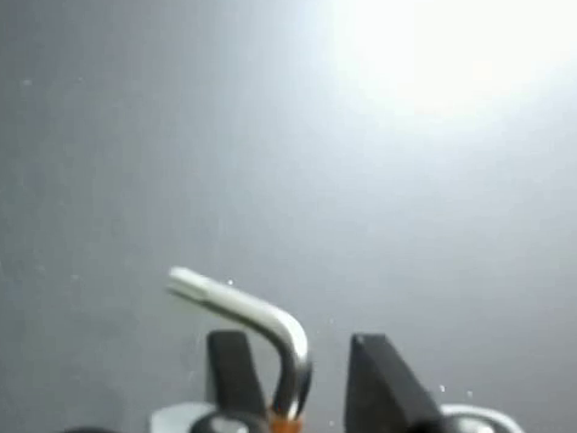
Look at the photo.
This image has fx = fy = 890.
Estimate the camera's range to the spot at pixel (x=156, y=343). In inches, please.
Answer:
12.2
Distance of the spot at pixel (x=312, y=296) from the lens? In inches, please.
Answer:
13.9
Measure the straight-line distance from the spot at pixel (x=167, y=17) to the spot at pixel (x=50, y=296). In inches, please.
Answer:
5.7
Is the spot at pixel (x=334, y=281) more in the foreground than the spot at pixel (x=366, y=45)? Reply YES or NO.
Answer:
YES.
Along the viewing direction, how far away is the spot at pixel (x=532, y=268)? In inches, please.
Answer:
16.4
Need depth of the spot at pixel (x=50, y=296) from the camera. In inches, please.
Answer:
11.8
